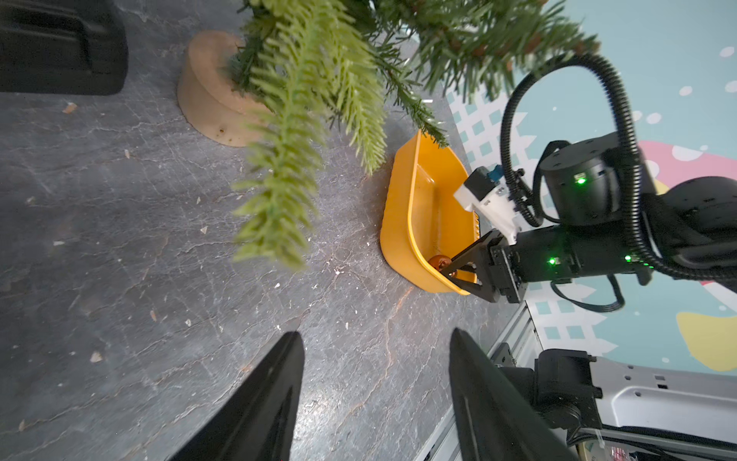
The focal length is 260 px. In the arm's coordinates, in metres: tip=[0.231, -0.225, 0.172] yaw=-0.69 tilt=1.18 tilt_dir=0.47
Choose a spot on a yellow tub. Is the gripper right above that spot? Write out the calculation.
Yellow tub: pixel (428, 228)
Where the gripper would land: (224, 379)
Offset right in the image ≈ 0.283 m
Offset up in the image ≈ 0.229 m
Image right, in the arm's axes = (cos(yaw), sin(yaw)) = (cos(-0.69), sin(-0.69)) = (0.771, -0.637)
Image up, in the arm's axes = (-sin(yaw), cos(yaw)) = (0.637, 0.771)
Move = offset right * image right + offset up * image up = 0.283 * (0.771, -0.637) + 0.229 * (0.637, 0.771) = (0.364, -0.004) m
Goal = tip + move = (0.231, -0.225) + (0.364, -0.004) = (0.595, -0.229) m
Distance to move = sqrt(0.364^2 + (-0.004)^2) = 0.364 m
Lined up (within 0.02 m)? 0.364 >= 0.02, so no
